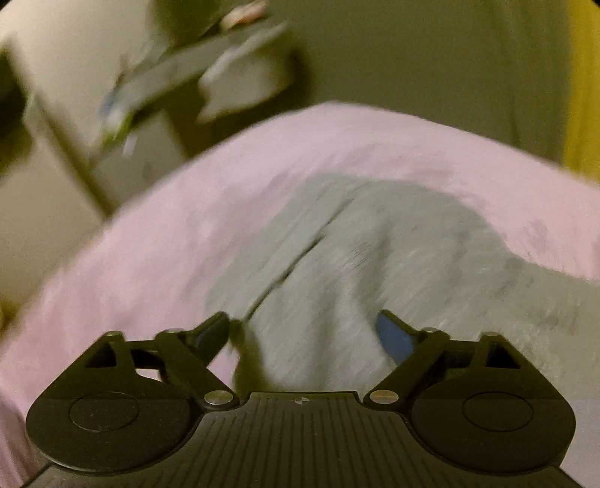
From the look of it, the point at <219, 236> is 0.287 meters from the camera.
The point at <167, 136> sits 1.216 meters from the camera.
The distance between the camera and the point at <168, 143> comes out to 1.241 meters.
The camera is separated from the point at <225, 38> by 1.063 meters.
